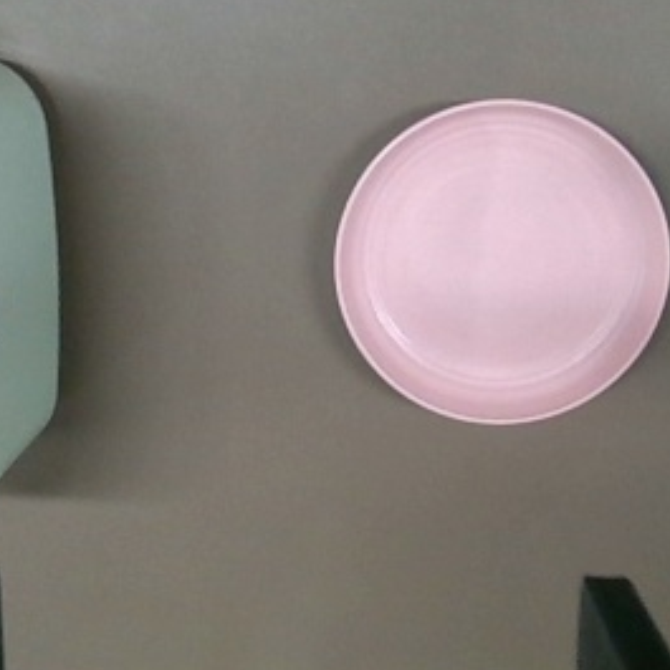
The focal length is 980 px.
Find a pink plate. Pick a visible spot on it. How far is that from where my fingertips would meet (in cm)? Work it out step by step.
Where the fingertips would meet: at (292, 629), depth ≈ 16.4 cm
Pink plate: at (504, 261), depth ≈ 60.3 cm
Ahead = object depth - fingertip depth = 60.3 - 16.4 = 43.9 cm
Right of the fingertips ≈ 10.2 cm
Down from the fingertips ≈ -6.0 cm
Distance = √(ahead² + right² + down²) = √(43.9² + 10.2² + (-6.0)²) = 45.5 cm
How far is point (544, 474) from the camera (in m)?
0.634
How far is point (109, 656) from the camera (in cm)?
68.0
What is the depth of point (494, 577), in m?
0.652
